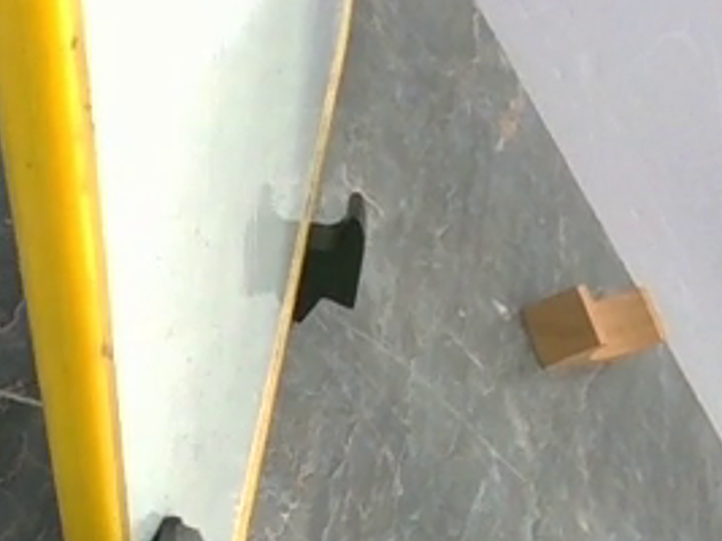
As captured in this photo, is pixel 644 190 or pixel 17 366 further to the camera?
pixel 644 190

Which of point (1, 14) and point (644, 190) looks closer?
point (1, 14)

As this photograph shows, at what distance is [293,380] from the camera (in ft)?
1.087

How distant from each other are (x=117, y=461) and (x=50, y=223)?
1.07 inches

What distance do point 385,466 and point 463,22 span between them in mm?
269

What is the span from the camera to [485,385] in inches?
16.82

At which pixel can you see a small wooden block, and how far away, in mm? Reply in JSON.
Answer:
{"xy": [590, 323], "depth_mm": 469}

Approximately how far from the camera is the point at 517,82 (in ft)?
1.920

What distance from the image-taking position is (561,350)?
0.472m

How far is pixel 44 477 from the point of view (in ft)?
0.788

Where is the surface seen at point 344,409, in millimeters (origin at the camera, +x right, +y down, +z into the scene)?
(-6, 41, 346)

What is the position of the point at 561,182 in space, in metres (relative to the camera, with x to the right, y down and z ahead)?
(0.088, -0.038, 0.574)

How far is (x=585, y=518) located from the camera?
0.448 meters

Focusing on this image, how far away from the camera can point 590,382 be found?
0.504 m

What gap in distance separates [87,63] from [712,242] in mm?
568

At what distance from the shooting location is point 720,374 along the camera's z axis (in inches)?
25.16

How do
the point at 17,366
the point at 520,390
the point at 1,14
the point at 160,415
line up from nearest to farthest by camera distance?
the point at 1,14
the point at 160,415
the point at 17,366
the point at 520,390

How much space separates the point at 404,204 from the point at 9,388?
21.6cm
